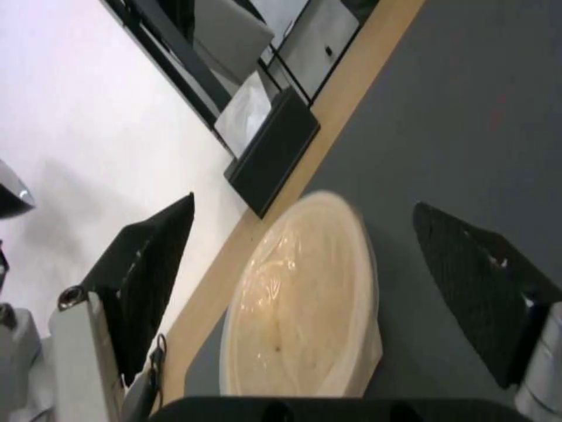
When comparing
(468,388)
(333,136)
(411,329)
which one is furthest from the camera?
(333,136)

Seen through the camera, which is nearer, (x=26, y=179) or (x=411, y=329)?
(x=411, y=329)

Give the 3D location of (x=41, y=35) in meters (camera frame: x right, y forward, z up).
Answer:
(-0.489, 0.572, 0.271)

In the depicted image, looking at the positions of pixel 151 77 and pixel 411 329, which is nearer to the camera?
pixel 411 329

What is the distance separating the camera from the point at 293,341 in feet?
0.836

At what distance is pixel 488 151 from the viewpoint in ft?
0.771

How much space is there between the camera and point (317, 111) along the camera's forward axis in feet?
2.239

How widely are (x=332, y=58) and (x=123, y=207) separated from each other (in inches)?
106.82

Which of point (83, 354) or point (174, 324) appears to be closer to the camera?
point (83, 354)

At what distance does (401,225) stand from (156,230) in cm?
23.4

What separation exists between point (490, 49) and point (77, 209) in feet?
2.515

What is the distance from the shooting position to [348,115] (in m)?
0.514

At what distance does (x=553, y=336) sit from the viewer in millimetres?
66

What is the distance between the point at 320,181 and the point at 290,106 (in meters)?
0.178

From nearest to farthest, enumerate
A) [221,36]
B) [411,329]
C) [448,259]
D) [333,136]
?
[448,259], [411,329], [333,136], [221,36]

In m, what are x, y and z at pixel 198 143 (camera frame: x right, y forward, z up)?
(-0.198, 0.686, 0.126)

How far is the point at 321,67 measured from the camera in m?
2.901

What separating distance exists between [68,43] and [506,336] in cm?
77.6

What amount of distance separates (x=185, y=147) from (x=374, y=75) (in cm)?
43.7

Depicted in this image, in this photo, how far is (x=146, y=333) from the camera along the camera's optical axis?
0.089 meters

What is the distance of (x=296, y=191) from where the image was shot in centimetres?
51.9

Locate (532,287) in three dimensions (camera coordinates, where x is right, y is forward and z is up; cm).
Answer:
(6.4, 7.2, -1.4)

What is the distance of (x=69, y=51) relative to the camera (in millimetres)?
590
